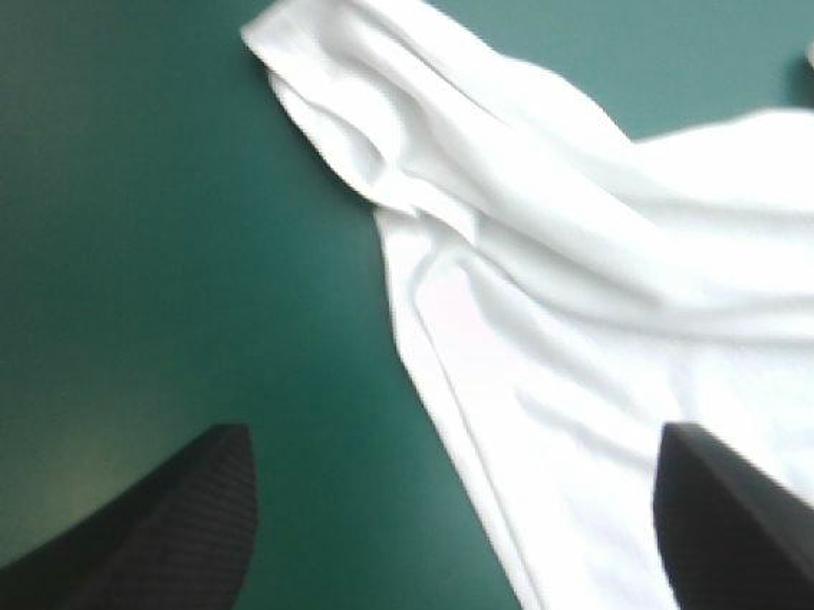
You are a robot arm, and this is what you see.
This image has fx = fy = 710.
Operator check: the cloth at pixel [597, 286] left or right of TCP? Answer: That's right.
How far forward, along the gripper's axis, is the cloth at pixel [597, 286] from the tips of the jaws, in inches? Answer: Around 7.2 inches forward.
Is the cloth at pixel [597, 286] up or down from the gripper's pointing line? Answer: Go down.
